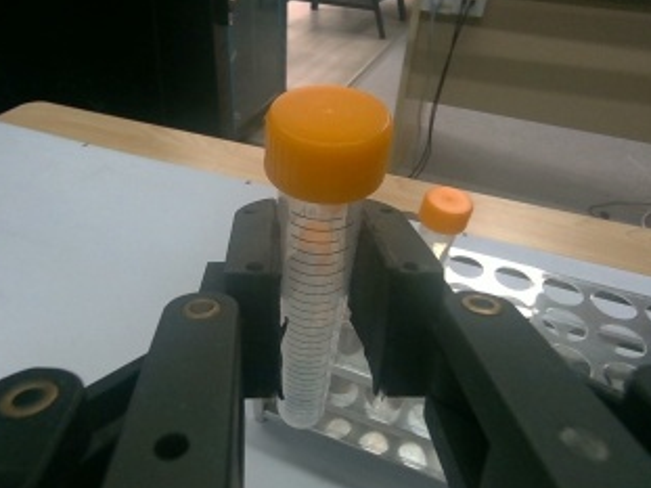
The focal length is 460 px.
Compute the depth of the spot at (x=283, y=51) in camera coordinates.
1.98 m
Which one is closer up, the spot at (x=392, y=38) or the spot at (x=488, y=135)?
the spot at (x=488, y=135)
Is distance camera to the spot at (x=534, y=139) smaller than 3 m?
yes
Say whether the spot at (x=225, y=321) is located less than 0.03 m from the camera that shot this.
no
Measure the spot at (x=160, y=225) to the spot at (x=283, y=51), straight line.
1.81 m
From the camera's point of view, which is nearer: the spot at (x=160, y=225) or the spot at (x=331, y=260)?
the spot at (x=331, y=260)
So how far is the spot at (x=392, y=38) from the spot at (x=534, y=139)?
1.61 m
